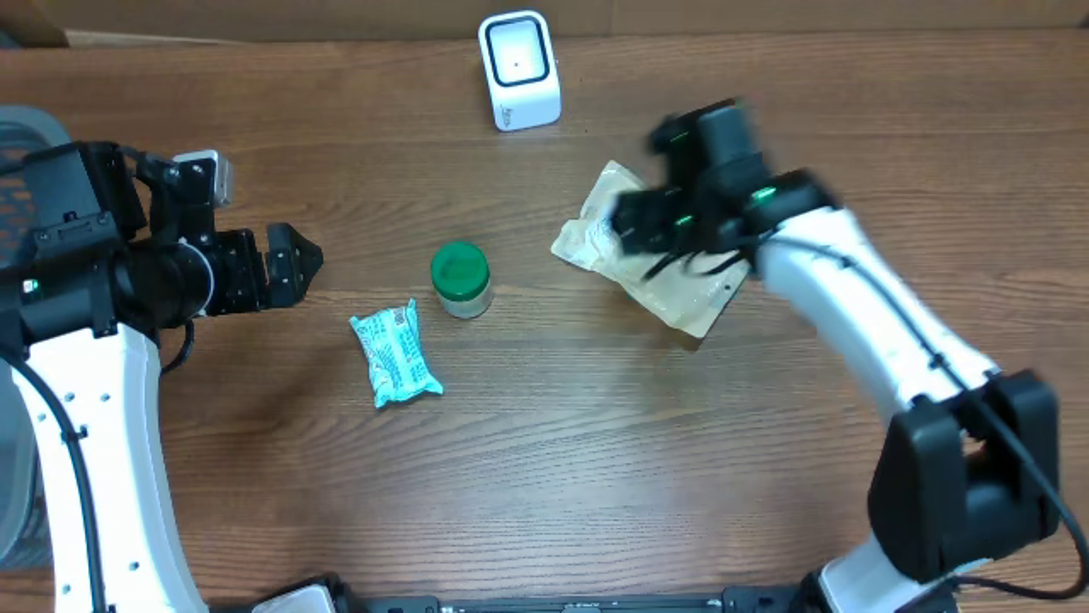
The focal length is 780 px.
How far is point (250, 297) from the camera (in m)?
0.62
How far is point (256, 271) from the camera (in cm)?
61.4
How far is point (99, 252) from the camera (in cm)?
44.9
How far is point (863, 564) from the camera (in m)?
0.60
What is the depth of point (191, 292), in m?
0.57
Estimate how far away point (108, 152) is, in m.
0.52
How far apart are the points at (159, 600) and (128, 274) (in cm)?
18.7
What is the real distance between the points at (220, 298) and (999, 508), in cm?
56.1
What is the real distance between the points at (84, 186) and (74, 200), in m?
0.01
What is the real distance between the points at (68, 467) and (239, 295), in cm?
23.1
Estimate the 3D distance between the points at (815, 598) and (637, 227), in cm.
38.2
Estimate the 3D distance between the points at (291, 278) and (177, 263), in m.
0.09
